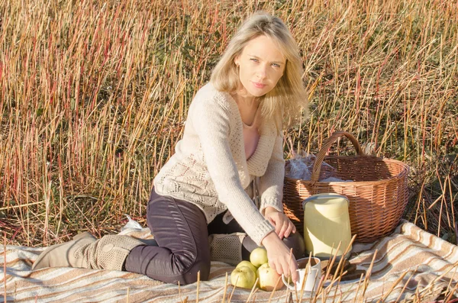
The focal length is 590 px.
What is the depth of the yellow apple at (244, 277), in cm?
216.2
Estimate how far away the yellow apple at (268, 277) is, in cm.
213.7
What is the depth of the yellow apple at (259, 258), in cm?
226.4
